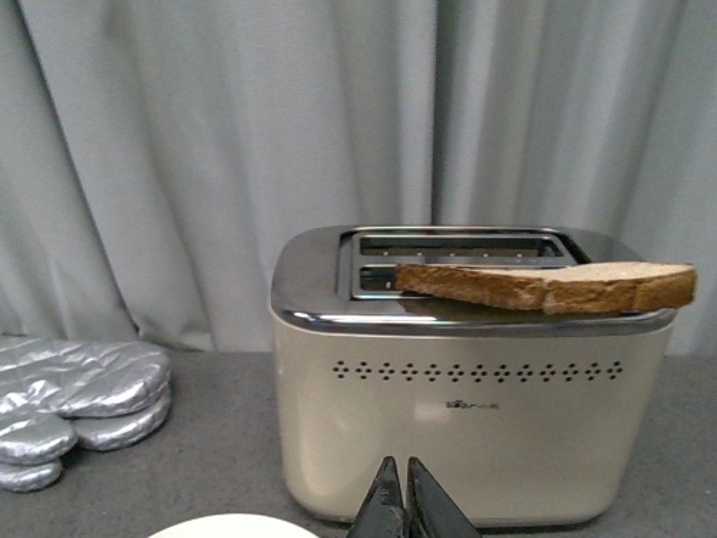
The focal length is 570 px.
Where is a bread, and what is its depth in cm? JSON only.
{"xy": [547, 286], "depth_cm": 24.8}
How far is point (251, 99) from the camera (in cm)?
48.4
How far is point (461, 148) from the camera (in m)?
0.521
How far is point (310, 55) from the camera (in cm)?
46.4
